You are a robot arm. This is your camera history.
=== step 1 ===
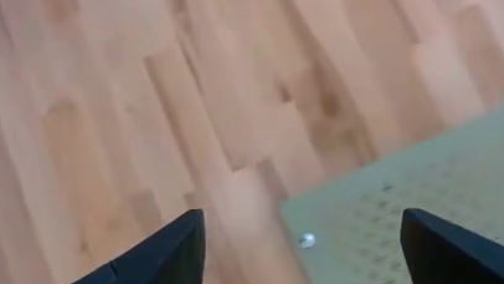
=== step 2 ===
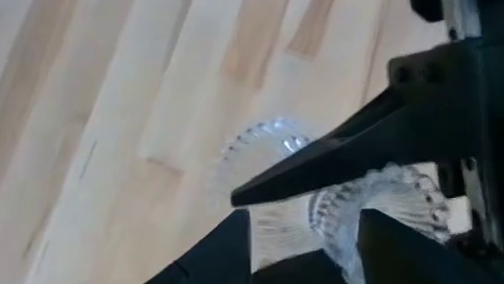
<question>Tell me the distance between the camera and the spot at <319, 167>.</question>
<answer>123mm</answer>
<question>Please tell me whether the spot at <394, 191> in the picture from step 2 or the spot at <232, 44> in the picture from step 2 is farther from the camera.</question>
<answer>the spot at <232, 44> in the picture from step 2</answer>
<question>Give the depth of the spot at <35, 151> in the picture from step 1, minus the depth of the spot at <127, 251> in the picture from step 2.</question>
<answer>118mm</answer>
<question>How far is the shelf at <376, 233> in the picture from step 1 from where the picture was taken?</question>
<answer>258mm</answer>
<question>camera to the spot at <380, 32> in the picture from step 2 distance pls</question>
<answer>419mm</answer>
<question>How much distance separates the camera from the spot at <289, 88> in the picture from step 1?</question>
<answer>431mm</answer>
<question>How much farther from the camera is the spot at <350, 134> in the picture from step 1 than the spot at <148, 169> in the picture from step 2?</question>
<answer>63mm</answer>
